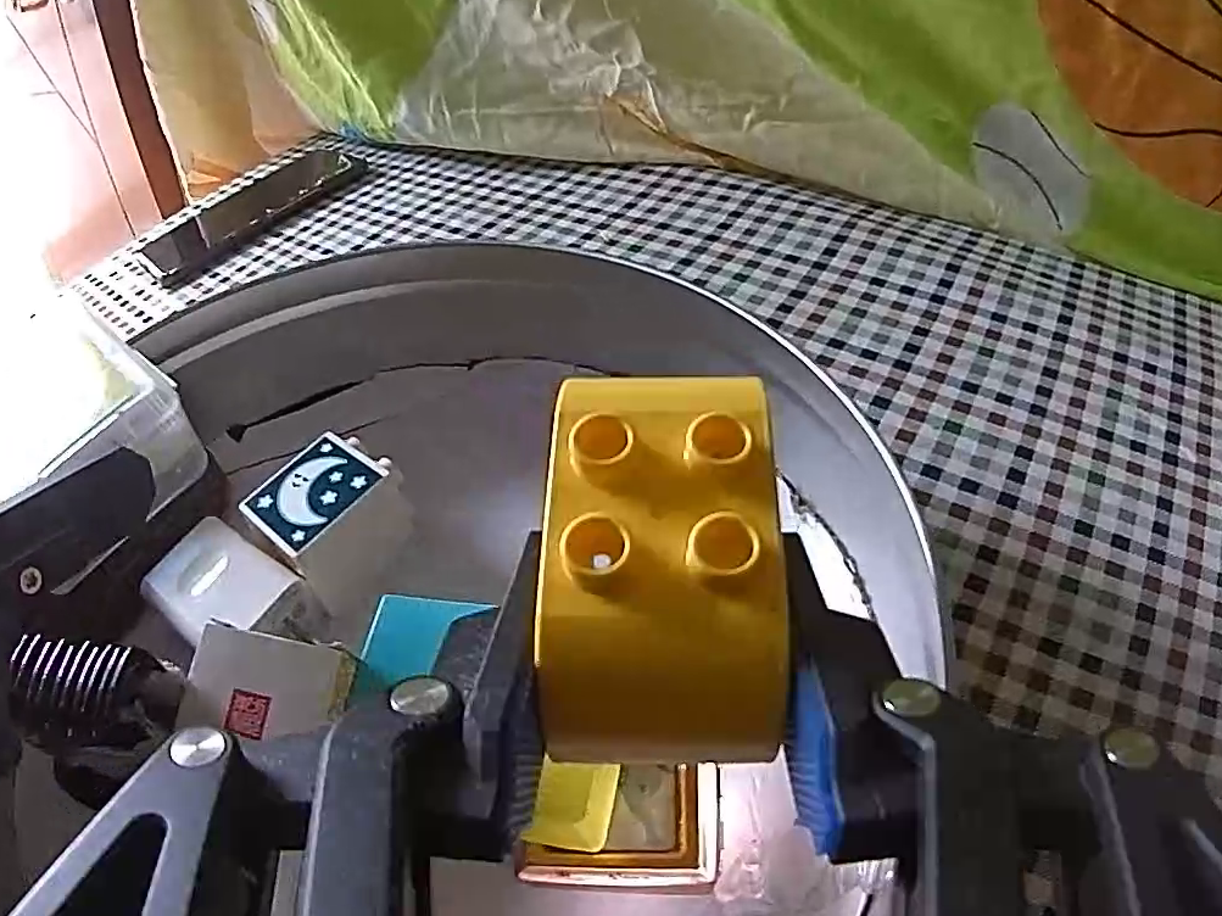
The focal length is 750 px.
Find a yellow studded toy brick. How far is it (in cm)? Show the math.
Pixel: (659, 608)
Endpoints: (540, 570), (784, 570)
Size in the image = 784 - 540 = 244 px
Real size ≈ 3.1 cm
Distance from the camera = focal length * real size / size in the image = 750 * 3.1 / 244 = 9.5 cm
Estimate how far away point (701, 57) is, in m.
0.36
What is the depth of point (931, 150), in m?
0.34
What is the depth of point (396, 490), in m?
0.20
